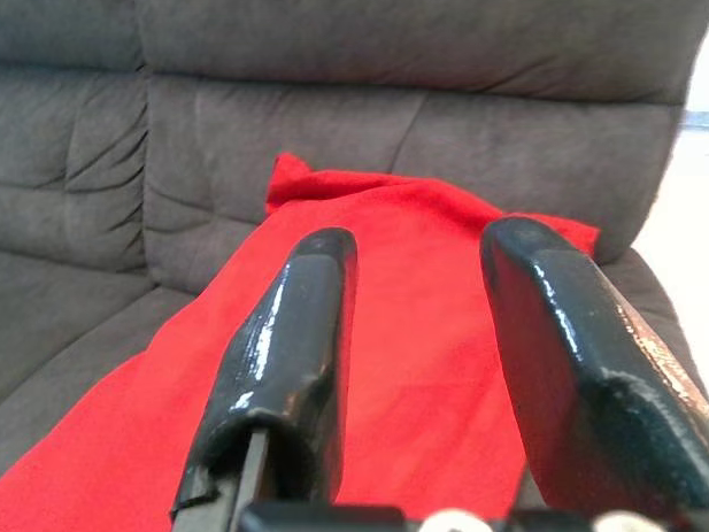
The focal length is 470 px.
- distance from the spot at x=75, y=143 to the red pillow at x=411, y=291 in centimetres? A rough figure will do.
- 59 cm
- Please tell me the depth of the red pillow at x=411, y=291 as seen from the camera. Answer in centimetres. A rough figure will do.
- 42 cm
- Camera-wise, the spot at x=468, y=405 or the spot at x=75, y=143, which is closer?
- the spot at x=468, y=405
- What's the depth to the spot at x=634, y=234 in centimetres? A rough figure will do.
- 53 cm
